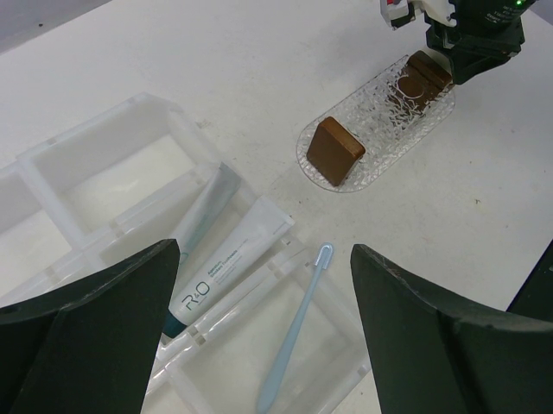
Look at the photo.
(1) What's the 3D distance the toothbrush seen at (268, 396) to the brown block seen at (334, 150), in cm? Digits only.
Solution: 27.0
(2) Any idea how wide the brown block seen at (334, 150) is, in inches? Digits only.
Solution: 2.3
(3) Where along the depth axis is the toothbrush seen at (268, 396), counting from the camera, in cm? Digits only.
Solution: 33.7
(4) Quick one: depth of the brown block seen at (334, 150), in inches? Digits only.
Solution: 15.3
